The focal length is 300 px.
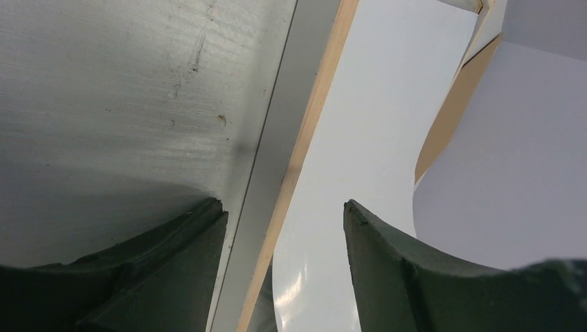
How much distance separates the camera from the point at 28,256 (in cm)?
9.0

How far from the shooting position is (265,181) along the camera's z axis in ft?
0.523

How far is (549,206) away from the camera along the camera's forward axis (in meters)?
0.721

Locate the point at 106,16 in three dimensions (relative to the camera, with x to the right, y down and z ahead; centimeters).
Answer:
(-4.8, -3.9, 7.6)

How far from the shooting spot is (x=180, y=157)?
0.118m

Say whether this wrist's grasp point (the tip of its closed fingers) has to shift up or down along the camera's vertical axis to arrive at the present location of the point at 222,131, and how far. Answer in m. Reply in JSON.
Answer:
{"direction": "up", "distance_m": 0.033}

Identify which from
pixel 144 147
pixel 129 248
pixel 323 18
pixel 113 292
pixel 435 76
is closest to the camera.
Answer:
pixel 113 292

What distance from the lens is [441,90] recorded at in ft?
1.205

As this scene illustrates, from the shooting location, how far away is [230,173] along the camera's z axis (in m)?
0.148

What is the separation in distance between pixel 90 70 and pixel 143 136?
2.7 centimetres

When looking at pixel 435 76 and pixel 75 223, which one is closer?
pixel 75 223

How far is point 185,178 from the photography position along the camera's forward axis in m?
0.126

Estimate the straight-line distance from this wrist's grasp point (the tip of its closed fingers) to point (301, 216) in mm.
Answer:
95

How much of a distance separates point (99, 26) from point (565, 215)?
0.957 metres

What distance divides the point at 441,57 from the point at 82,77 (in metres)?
0.337

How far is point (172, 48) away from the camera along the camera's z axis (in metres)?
0.094

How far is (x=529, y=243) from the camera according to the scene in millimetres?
744

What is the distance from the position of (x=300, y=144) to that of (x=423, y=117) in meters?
0.270

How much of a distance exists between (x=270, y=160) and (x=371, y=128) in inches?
5.65

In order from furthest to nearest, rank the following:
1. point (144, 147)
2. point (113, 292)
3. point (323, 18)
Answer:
point (323, 18)
point (144, 147)
point (113, 292)

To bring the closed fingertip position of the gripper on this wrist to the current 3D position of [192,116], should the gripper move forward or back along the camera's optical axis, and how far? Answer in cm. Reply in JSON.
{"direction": "back", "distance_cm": 3.7}

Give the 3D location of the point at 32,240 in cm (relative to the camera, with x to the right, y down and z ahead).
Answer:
(-7.8, 2.1, 8.9)

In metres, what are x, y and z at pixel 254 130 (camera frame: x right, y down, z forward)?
(-0.018, -0.019, 0.145)

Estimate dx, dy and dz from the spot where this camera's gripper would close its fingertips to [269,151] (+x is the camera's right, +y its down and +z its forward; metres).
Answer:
(-0.006, -0.026, 0.003)

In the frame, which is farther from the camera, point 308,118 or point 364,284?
point 308,118

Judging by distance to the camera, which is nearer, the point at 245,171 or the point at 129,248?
the point at 129,248
